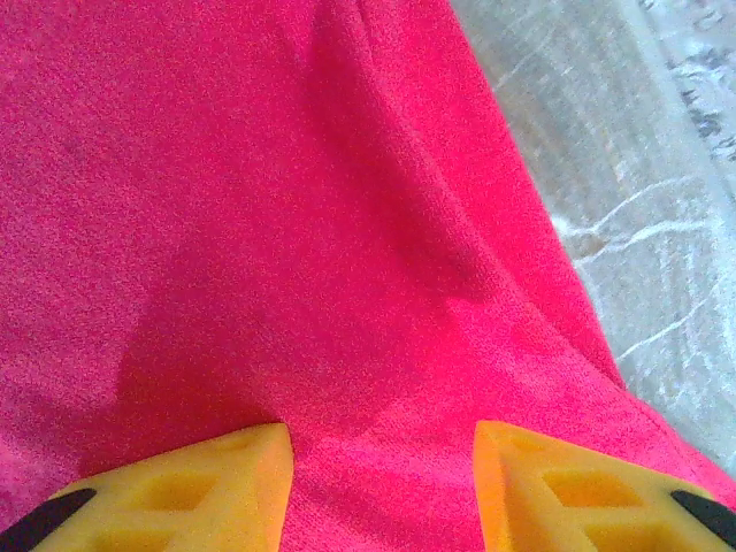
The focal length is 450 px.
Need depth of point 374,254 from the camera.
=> 9.4 cm.
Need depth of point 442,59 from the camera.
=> 9.7 cm.
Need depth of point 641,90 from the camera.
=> 13.5 cm.
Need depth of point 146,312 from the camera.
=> 7.7 cm.
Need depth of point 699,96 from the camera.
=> 15.5 cm.
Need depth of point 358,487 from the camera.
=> 9.8 cm.
